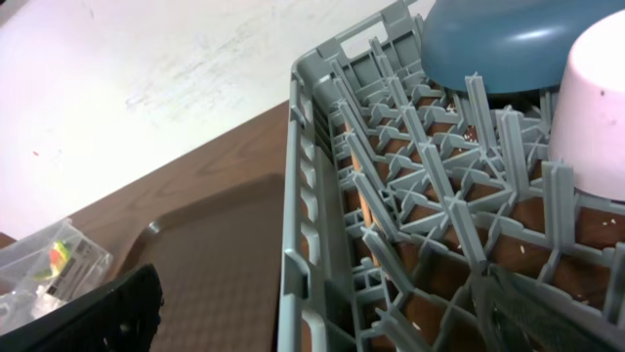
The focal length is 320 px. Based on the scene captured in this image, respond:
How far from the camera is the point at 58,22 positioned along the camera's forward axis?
515mm

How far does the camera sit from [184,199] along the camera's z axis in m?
0.548

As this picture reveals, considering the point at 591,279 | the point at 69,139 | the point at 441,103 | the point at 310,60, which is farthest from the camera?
the point at 69,139

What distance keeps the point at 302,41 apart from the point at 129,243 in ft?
1.496

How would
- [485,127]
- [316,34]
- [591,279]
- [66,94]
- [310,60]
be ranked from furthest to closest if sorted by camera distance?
[66,94], [316,34], [310,60], [485,127], [591,279]

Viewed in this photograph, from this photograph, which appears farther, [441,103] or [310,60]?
[310,60]

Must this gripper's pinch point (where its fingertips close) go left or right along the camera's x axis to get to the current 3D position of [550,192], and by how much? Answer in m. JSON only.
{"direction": "right", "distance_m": 0.139}

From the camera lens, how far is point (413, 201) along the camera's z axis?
0.948 ft

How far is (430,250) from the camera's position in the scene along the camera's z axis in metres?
0.249

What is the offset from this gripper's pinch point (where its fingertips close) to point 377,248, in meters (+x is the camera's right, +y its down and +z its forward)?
(0.043, 0.012, 0.106)

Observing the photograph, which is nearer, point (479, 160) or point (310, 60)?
point (479, 160)

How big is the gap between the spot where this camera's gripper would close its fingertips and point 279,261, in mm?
256

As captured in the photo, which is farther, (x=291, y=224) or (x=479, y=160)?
(x=479, y=160)

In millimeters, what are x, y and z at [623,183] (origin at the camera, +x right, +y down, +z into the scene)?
(168, 5, 168)

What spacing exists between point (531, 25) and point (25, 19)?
0.701 meters

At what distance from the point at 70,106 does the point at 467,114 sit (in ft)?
2.276

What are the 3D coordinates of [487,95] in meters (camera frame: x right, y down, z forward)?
(0.149, -0.066, 0.264)

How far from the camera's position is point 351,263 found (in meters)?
0.276

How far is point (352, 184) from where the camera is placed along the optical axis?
34.7 cm

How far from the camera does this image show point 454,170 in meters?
0.281

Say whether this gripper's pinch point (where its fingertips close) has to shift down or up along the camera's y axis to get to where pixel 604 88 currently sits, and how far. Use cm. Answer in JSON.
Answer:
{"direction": "up", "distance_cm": 7.5}

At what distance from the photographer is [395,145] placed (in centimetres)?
36.4

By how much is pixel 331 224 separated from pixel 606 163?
0.618 feet

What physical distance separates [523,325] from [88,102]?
737 millimetres

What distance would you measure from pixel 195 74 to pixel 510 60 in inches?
19.58

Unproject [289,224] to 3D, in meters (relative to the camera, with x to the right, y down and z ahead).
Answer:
(-0.014, 0.035, 0.224)

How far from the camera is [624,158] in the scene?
0.160 metres
